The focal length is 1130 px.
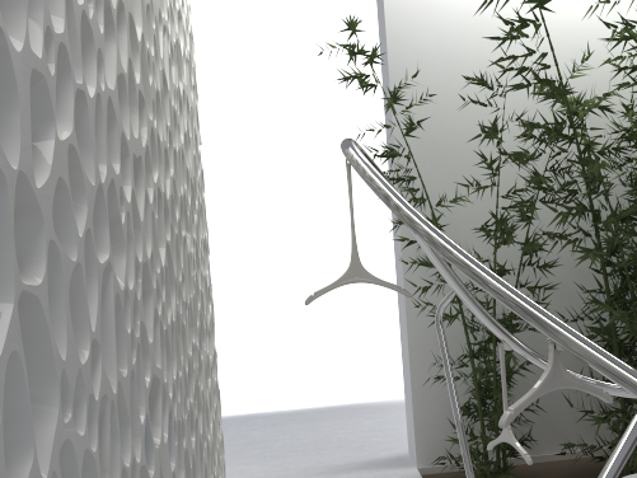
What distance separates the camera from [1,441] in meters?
1.29

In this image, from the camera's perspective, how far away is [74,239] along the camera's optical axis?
1864 millimetres

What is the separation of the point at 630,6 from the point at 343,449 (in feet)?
12.5

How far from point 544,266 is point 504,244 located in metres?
0.30

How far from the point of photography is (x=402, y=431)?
8.87 m

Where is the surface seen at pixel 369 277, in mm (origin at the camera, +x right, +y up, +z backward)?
(201, -151, -4411)

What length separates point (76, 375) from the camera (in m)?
1.78

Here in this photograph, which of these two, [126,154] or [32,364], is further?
[126,154]

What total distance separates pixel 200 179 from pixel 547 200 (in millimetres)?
3016

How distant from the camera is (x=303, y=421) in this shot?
9665mm

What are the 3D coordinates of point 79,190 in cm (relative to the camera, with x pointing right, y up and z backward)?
(-41, 8, -199)

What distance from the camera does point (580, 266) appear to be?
7643 mm

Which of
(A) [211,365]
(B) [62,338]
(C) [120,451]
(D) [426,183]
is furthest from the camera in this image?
(D) [426,183]

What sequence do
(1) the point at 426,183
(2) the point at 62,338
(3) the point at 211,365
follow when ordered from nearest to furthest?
1. (2) the point at 62,338
2. (3) the point at 211,365
3. (1) the point at 426,183

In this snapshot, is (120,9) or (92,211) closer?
(92,211)

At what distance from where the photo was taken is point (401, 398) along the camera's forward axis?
407 inches

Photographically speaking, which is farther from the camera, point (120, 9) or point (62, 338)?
point (120, 9)

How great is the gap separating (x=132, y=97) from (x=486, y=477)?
4.75 meters

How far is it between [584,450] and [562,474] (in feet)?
0.78

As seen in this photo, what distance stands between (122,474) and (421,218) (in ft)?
5.26

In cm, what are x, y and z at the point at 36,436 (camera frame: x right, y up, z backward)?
(-37, -26, -156)

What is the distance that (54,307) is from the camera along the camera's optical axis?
5.65 ft

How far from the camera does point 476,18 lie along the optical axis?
7.57 metres
